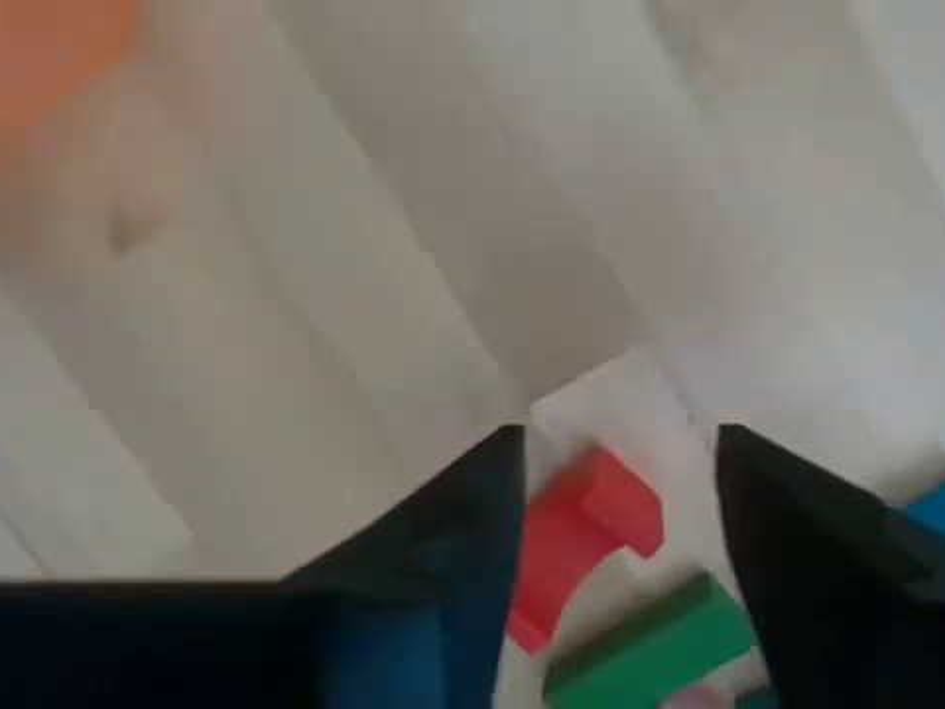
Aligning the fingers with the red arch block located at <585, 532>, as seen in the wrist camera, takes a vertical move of 0.078 meters down.
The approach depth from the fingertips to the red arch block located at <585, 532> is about 0.085 meters.
